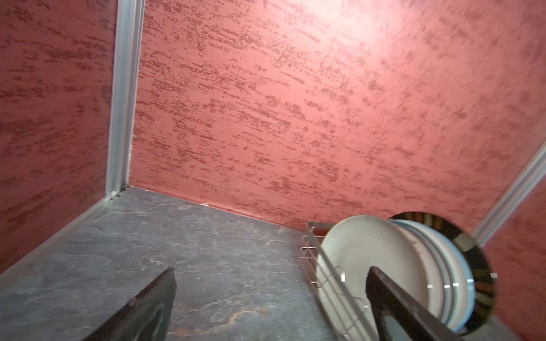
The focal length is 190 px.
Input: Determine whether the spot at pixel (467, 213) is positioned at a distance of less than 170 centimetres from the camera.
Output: Yes.
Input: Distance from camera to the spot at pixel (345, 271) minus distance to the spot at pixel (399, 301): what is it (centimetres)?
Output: 31.0
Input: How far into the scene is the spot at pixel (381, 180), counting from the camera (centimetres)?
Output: 59.6
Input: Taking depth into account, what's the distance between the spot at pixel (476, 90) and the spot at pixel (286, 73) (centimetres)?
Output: 51.9
